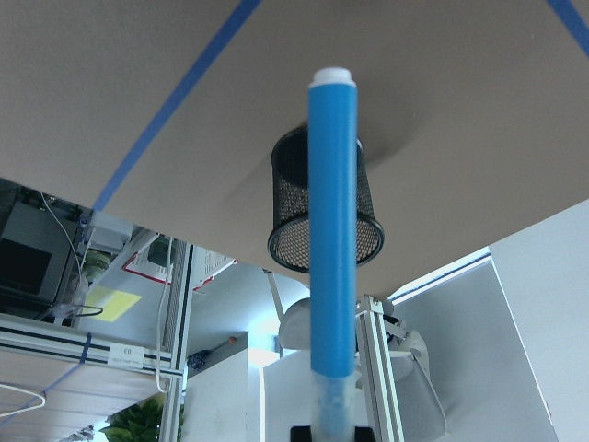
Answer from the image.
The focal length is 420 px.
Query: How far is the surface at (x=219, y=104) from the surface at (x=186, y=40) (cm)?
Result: Approximately 5.8cm
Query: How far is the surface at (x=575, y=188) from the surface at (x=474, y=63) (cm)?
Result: Approximately 21.9cm
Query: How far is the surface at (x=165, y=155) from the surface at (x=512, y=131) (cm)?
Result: Approximately 30.8cm
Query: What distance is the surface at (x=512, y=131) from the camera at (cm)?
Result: Approximately 37.4cm
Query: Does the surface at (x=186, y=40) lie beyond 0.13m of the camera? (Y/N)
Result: Y
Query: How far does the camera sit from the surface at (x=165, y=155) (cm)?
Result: Approximately 38.1cm
